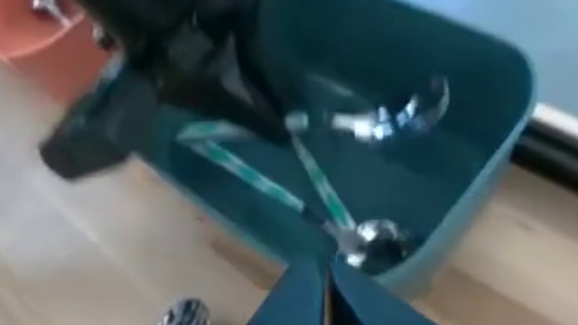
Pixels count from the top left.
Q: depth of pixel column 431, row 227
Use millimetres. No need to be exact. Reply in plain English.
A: It's roughly 300 mm from the lens.
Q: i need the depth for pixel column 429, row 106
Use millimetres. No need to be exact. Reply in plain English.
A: Close to 321 mm.
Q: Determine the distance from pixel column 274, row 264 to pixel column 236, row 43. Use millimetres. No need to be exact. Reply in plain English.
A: I'd say 121 mm.
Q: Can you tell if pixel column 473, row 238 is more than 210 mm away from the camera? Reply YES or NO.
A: YES
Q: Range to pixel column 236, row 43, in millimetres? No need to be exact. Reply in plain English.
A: The camera is 284 mm from pixel column 236, row 43.
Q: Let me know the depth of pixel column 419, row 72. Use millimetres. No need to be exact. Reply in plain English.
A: Looks like 310 mm.
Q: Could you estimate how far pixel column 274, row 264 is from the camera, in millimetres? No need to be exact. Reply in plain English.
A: Maybe 315 mm.
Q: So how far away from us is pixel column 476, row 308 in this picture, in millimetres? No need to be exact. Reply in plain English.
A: Roughly 277 mm from the viewpoint.
